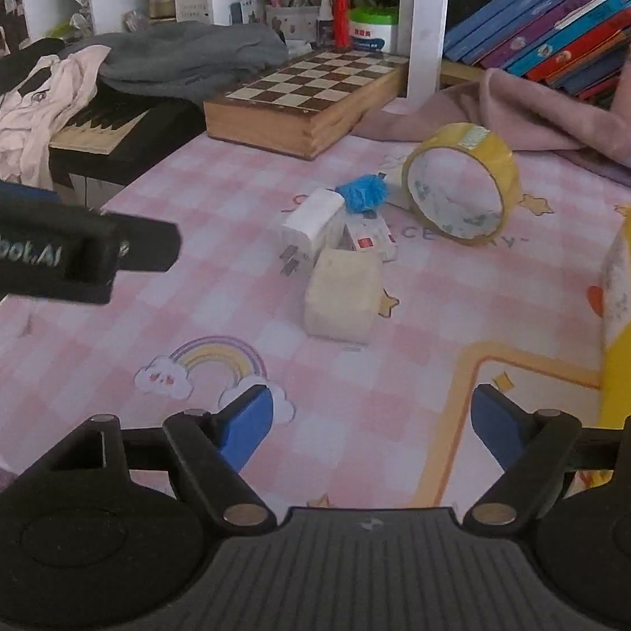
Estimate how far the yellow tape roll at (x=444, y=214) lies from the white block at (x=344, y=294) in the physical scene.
13.9cm
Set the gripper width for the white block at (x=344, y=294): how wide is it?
4.5cm
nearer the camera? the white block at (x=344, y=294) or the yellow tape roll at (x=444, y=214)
the white block
